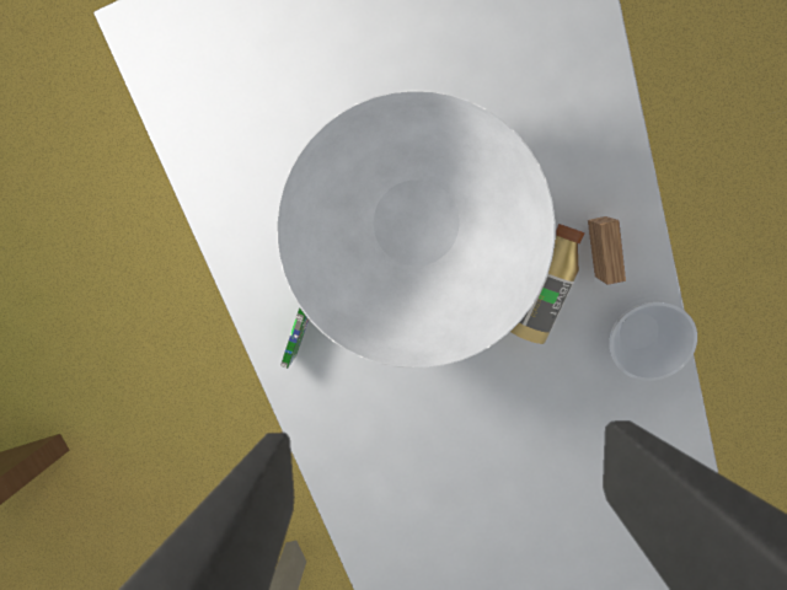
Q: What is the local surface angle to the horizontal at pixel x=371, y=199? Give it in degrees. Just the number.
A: 37
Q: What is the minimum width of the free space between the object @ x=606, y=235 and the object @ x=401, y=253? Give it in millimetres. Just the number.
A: 88
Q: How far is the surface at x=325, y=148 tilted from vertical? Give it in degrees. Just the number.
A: 18
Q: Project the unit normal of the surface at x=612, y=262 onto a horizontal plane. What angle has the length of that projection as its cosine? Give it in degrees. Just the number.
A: 90
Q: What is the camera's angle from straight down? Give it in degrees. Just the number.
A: 16
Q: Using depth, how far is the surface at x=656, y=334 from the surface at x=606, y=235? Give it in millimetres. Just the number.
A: 158
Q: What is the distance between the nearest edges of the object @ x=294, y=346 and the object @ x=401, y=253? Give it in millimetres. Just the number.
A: 56
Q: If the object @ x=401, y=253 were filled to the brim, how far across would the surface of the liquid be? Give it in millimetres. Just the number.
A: 254
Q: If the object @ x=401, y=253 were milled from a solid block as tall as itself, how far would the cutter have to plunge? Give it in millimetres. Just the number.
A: 127
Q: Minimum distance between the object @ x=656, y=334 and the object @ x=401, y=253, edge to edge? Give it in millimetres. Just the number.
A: 142
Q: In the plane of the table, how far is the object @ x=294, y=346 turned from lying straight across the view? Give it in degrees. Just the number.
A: 70
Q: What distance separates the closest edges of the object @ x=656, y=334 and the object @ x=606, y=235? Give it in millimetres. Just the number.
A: 34
